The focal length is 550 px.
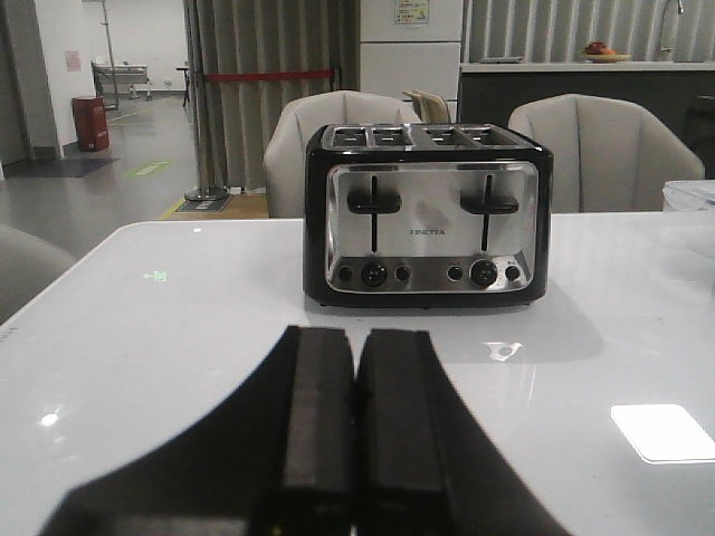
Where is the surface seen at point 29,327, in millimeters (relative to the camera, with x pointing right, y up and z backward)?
(-339, -87, -570)

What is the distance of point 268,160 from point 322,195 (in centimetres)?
92.2

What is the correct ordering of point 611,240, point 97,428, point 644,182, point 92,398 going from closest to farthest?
point 97,428
point 92,398
point 611,240
point 644,182

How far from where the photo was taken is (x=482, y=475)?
75 millimetres

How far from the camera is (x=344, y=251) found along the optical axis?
57.3 centimetres

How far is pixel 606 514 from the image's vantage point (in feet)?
1.096

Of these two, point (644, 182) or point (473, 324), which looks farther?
point (644, 182)

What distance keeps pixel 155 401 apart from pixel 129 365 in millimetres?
70

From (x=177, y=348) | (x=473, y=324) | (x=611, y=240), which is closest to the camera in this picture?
(x=177, y=348)

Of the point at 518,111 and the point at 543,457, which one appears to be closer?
the point at 543,457

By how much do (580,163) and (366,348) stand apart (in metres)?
1.506

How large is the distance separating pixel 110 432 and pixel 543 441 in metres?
0.318

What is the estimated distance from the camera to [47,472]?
371 millimetres

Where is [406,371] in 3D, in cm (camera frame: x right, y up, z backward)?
(0.9, -2.3, -9.9)

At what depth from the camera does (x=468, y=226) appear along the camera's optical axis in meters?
0.565

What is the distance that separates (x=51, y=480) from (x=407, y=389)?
1.209 ft

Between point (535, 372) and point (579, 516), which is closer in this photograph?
point (579, 516)

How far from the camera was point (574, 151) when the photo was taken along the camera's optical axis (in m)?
1.469

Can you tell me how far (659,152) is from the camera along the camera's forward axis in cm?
140.3

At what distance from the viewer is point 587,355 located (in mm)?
508

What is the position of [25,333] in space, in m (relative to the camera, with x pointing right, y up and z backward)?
(-0.337, -0.091, -0.559)

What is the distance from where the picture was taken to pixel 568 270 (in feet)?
2.331

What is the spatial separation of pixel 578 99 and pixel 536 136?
17.7cm
